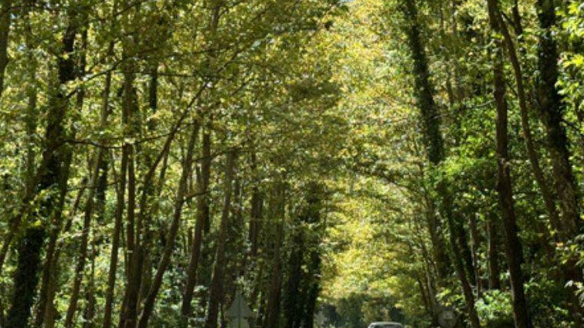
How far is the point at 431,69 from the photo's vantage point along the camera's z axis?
84.9 ft

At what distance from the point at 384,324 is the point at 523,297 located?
704 inches

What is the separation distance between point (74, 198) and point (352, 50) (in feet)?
40.7

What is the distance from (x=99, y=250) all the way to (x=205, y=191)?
217 inches

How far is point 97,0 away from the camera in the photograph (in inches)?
601

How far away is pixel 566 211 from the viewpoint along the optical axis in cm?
1408

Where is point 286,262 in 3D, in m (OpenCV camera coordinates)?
(-0.39, 6.61, 53.32)

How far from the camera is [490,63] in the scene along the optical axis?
15761 millimetres

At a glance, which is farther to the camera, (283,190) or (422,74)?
(283,190)

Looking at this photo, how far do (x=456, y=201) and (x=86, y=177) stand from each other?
591 inches

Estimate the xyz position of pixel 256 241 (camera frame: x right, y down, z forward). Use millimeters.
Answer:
(-2046, 4403, 45509)

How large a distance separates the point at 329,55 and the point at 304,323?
3553 centimetres

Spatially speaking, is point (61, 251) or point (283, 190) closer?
point (61, 251)

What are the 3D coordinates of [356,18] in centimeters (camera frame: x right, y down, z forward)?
(248, -561, 3078)

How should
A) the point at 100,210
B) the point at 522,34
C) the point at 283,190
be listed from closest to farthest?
1. the point at 522,34
2. the point at 100,210
3. the point at 283,190

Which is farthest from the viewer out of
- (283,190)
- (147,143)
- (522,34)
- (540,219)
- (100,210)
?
(283,190)

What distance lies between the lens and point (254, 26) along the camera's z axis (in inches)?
815

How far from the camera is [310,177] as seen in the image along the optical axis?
33.0m

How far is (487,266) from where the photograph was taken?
88.2 feet

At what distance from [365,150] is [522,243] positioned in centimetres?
844

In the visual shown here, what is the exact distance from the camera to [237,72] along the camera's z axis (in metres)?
21.5

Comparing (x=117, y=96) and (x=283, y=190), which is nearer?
(x=117, y=96)

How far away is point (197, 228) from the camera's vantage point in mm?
31085
